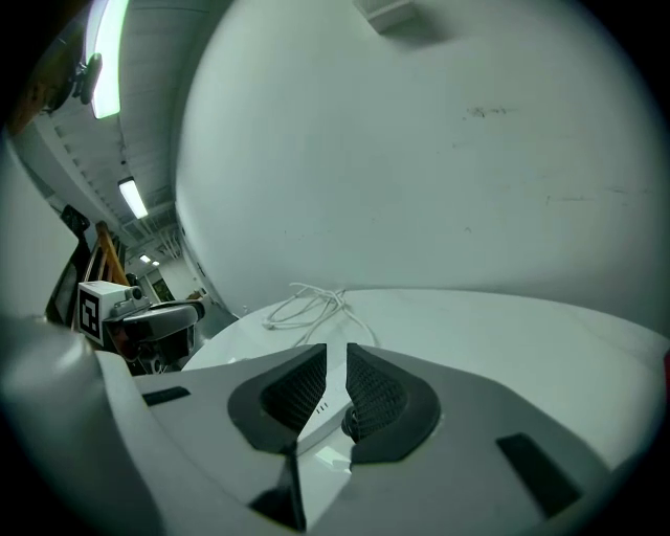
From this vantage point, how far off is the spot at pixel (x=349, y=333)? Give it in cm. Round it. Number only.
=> 30
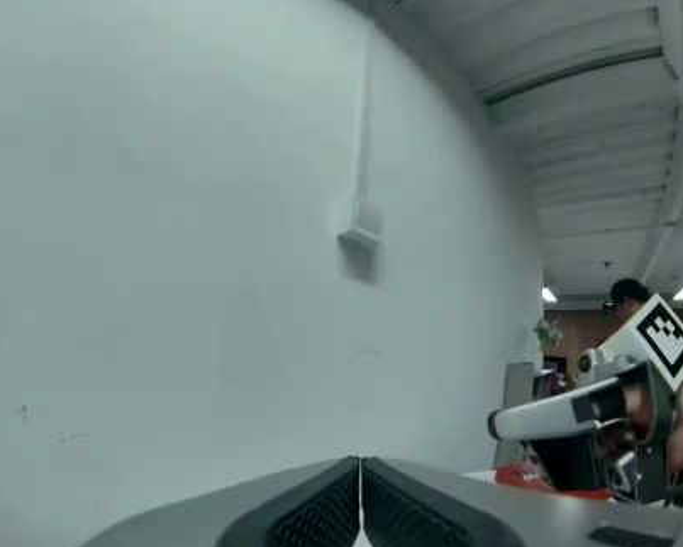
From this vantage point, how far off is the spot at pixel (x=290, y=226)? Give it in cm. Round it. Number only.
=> 46
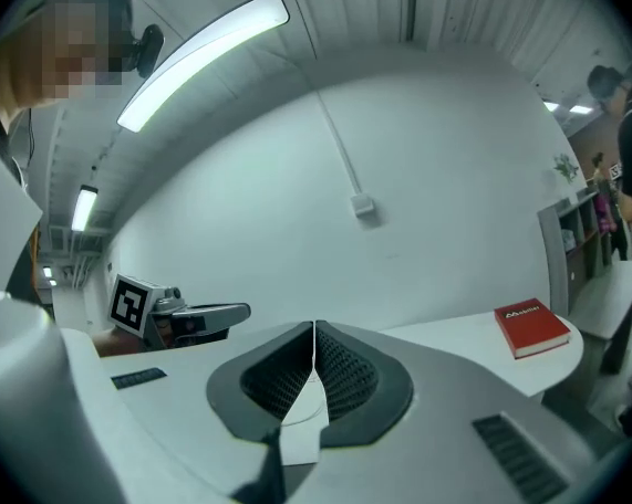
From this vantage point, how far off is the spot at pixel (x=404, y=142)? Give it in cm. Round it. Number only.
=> 69
